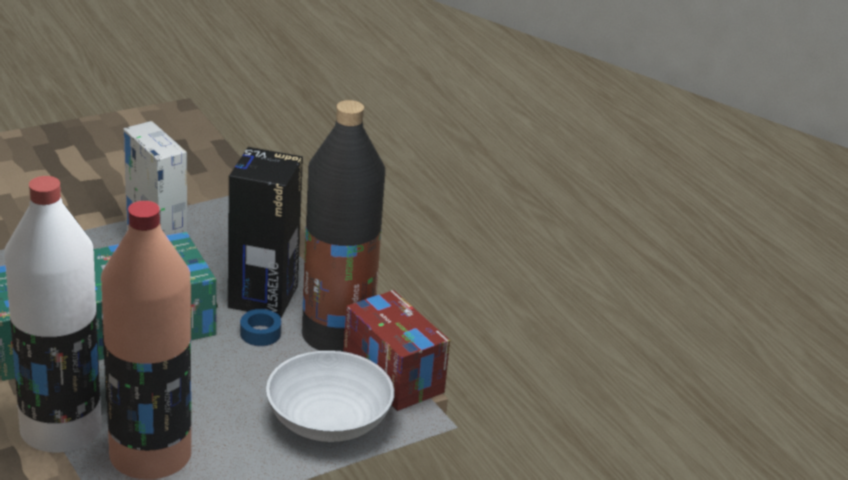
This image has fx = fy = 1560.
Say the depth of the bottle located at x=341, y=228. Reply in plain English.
About 5.8 feet.
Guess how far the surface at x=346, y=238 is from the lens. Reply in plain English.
5.8 feet, roughly.
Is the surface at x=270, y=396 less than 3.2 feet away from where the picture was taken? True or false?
false
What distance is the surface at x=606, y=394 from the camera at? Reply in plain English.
Its depth is about 10.9 feet.
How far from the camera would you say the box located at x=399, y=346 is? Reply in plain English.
The box located at x=399, y=346 sits about 5.7 feet away.
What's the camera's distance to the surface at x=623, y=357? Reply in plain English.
11.3 feet.
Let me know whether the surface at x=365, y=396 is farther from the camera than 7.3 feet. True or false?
false
